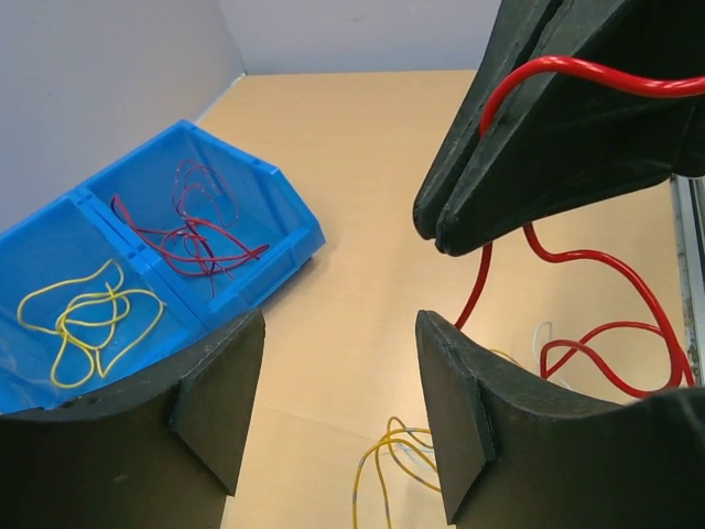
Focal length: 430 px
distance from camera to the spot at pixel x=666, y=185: 46 centimetres
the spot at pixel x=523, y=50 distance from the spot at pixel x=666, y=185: 46 centimetres
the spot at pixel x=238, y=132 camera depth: 71 centimetres
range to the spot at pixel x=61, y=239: 48 centimetres
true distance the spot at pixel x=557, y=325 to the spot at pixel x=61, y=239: 53 centimetres
